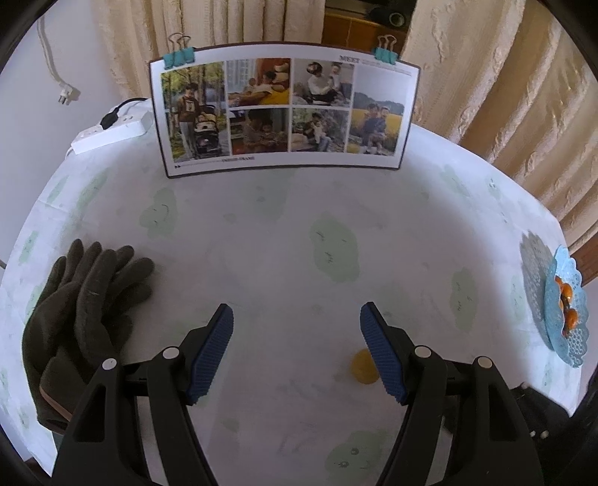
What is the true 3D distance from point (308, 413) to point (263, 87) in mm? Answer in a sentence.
A string stretched from point (308, 413) to point (263, 87) would measure 290mm.

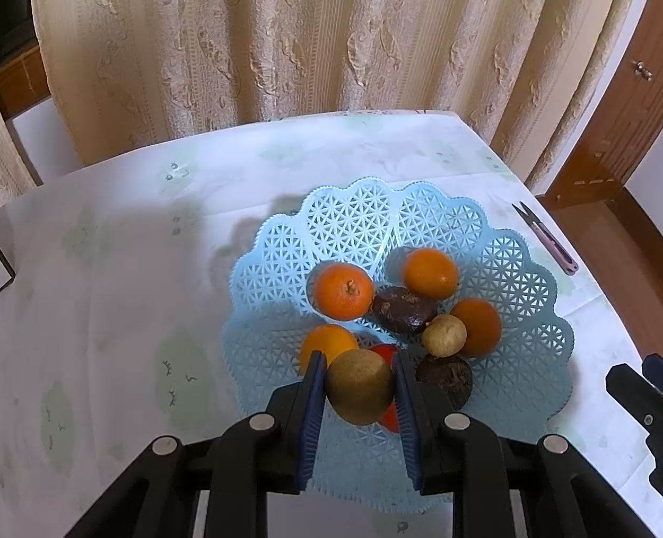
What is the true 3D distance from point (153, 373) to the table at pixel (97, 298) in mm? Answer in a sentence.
A string stretched from point (153, 373) to the table at pixel (97, 298) would measure 91mm.

